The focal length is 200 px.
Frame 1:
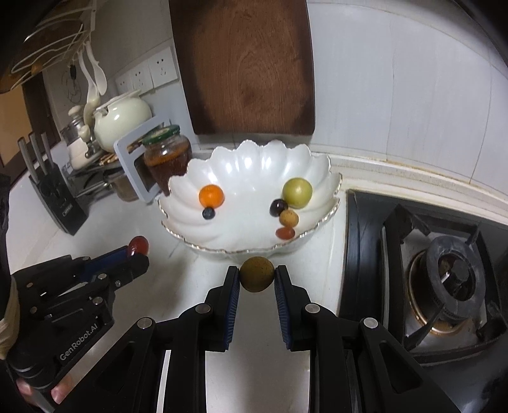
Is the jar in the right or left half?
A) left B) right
A
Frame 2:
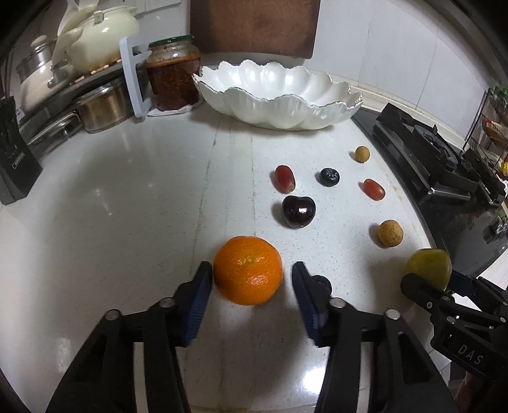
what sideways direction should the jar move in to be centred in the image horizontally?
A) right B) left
A
